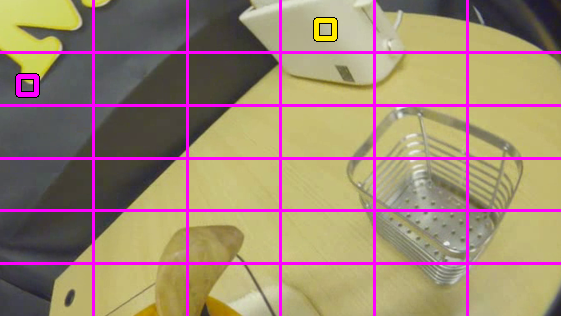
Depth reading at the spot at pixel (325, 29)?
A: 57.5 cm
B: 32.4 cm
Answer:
B
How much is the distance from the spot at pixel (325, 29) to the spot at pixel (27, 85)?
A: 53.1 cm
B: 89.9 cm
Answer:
A
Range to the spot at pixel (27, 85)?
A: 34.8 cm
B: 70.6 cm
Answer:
A
